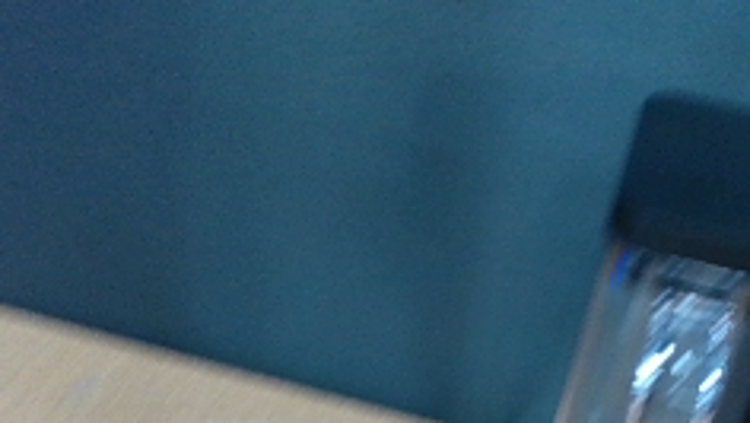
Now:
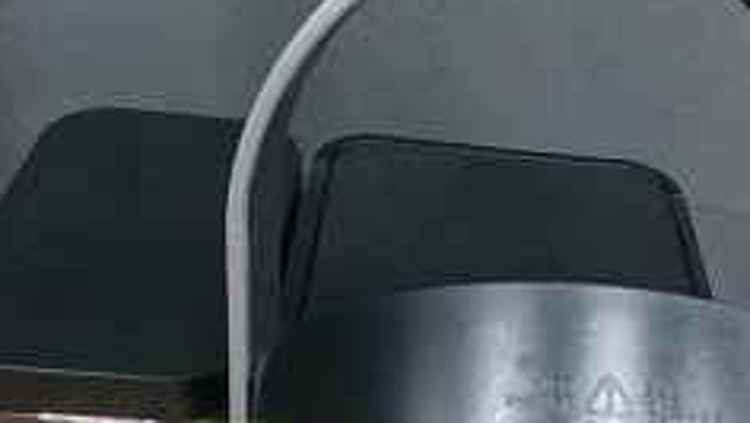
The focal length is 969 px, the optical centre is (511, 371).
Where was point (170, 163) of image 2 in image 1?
[734, 132]
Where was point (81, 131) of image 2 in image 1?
[668, 106]
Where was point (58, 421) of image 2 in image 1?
[694, 267]
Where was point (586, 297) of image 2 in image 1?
out of view
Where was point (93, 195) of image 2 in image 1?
[693, 142]
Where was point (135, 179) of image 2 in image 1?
[715, 137]
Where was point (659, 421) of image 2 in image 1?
out of view
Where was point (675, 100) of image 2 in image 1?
out of view
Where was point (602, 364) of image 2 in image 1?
out of view
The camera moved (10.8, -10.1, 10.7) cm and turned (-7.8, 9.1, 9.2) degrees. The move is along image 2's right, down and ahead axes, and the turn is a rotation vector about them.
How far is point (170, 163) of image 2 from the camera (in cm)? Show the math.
Same point in image 1: (734, 132)
Lens distortion: small
Without the rotation = (734, 132) rotated by (7.8, -9.1, -9.2) degrees = (531, -28)
Disparity in x = 531 - 170 = 361 px
Pixels from centre = 531 - 511 = 20 px
Depth = (focal length * move right - pixels from centre * move ahead) / disparity = (969 * 10.8 - 20 * 10.7) / 361 = (10465.2 - 214) / 361 = 10251.2 / 361 = 28.4 cm
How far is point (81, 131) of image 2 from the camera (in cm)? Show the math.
Same point in image 1: (668, 106)
Lens distortion: small
Without the rotation = (668, 106) rotated by (7.8, -9.1, -9.2) degrees = (460, -49)
Disparity in x = 460 - 81 = 379 px
Pixels from centre = 460 - 511 = -51 px
Depth = (focal length * move right - pixels from centre * move ahead) / disparity = (969 * 10.8 - (-51) * 10.7) / 379 = (10465.2 - (-545.7)) / 379 = 11010.9 / 379 = 29.1 cm
